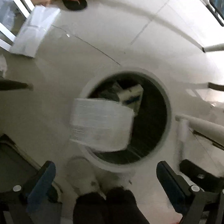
The range from the camera to the round white trash bin at 167,113 is 303 mm.
For the spot at 199,157 versus the spot at 134,51, the deeper object is the spot at 199,157.
Of the two, the spot at 206,177 and the spot at 69,194, the farther is the spot at 69,194.
The range from the camera to the spot at 167,72 is 565 mm.
In this image, the depth of the spot at 67,30 is roughly 425 mm.
The vector from the round white trash bin at 167,113 to the spot at 69,194 has a length of 621 mm.
The spot at 134,51 and the spot at 199,157 are 882 mm apart.
The straight-line distance between the spot at 67,30 and the spot at 206,177 is 608 mm.
